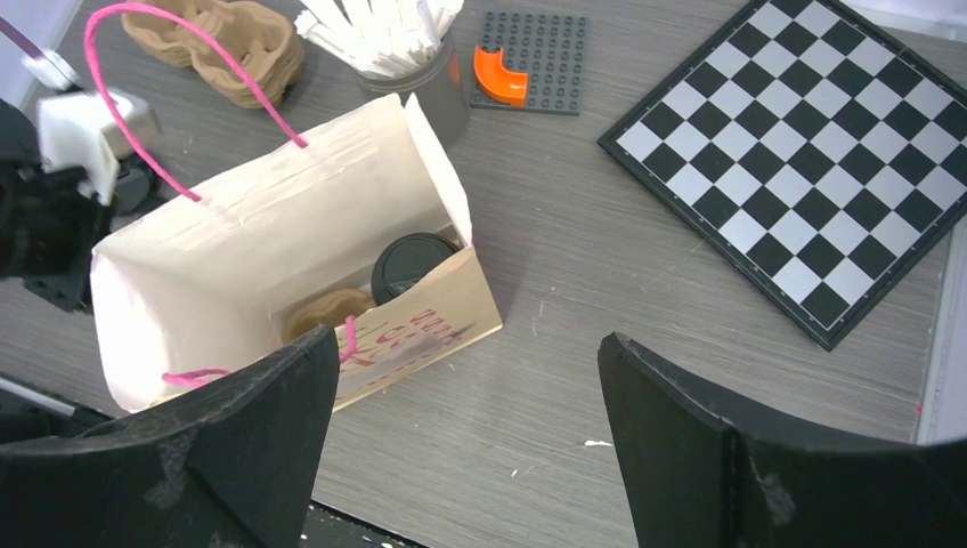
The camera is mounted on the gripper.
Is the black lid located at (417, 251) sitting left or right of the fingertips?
left
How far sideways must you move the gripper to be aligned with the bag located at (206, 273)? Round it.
20 cm to the left
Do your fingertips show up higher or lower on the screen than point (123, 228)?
lower
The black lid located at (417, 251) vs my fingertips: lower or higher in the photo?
higher
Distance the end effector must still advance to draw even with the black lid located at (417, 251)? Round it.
22 cm
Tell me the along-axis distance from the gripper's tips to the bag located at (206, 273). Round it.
16 cm
